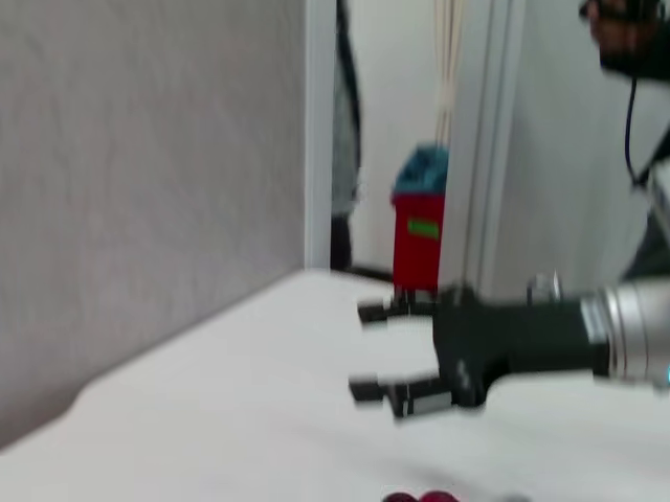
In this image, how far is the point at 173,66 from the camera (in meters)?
0.365

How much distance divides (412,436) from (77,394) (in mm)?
174

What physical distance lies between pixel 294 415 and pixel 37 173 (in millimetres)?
168

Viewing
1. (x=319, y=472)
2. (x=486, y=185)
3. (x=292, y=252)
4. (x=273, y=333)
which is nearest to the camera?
(x=319, y=472)

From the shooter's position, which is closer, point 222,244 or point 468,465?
point 468,465

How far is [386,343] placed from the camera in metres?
0.397

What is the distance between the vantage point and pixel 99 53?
1.051ft

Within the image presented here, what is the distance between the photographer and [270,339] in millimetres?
398

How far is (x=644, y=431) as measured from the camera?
0.319 meters

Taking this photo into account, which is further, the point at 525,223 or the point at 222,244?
the point at 525,223

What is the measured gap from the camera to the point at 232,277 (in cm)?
44.2

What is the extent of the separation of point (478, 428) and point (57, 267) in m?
0.221

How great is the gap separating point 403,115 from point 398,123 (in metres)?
0.020

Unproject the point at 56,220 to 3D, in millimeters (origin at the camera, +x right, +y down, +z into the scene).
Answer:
(-132, -16, 311)

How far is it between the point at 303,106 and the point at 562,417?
288 millimetres

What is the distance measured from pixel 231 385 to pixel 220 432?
0.043 meters

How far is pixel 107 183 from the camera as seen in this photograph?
336 mm

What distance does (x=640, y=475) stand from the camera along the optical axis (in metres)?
0.287

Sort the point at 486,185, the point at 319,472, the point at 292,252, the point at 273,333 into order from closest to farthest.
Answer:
1. the point at 319,472
2. the point at 273,333
3. the point at 292,252
4. the point at 486,185

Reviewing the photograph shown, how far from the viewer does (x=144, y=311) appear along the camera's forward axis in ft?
1.221

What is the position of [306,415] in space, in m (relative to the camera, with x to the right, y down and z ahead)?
(-0.011, 0.081, 0.318)

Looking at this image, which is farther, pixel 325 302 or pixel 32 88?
pixel 325 302

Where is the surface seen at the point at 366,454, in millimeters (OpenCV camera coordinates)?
(18, 91, 291)
